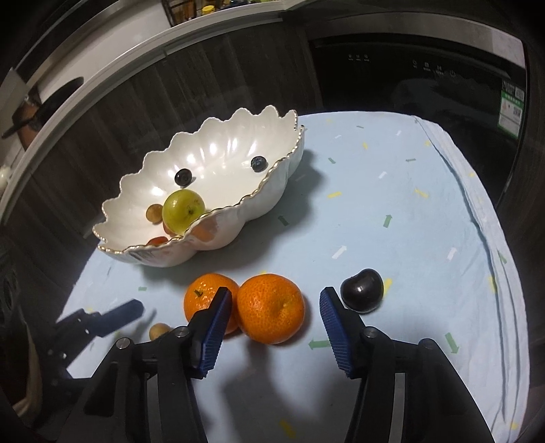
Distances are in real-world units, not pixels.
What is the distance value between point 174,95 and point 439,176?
2.028ft

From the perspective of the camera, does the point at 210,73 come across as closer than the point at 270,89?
Yes

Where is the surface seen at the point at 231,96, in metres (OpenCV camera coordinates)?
(-0.126, -0.405, 0.509)

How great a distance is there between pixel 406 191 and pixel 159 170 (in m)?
0.35

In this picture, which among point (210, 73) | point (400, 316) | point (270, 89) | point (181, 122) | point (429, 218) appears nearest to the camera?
point (400, 316)

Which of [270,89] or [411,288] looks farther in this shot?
[270,89]

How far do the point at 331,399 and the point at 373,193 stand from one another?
180 millimetres

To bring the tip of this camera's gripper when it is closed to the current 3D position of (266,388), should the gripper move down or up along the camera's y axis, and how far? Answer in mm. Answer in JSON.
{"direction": "down", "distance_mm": 61}

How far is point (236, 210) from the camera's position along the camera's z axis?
0.458 ft

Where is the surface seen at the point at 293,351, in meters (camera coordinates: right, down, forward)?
(0.012, 0.075, 0.121)

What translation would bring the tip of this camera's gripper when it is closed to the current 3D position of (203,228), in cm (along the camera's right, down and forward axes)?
(-4.7, -4.1, 0.2)

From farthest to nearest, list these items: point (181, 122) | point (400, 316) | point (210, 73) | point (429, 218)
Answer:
point (181, 122) > point (210, 73) > point (429, 218) > point (400, 316)

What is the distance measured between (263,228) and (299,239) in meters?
0.04

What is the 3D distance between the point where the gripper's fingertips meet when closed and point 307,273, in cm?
3.7

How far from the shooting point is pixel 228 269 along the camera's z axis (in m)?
0.18

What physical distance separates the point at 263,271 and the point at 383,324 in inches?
3.97

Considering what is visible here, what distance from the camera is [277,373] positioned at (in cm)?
11.3

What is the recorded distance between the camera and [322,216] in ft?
0.62

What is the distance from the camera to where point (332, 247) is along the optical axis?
165 mm

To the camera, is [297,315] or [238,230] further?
[238,230]

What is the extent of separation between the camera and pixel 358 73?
369 mm

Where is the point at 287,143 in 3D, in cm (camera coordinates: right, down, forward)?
(1.5, -10.2, 21.9)

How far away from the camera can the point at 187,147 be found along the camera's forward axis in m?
0.32

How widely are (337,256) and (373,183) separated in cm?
9.7

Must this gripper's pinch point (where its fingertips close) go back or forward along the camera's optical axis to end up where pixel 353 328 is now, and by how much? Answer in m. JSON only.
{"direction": "back", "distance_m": 0.052}

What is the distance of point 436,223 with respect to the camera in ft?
0.47

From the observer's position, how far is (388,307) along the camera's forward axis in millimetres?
118
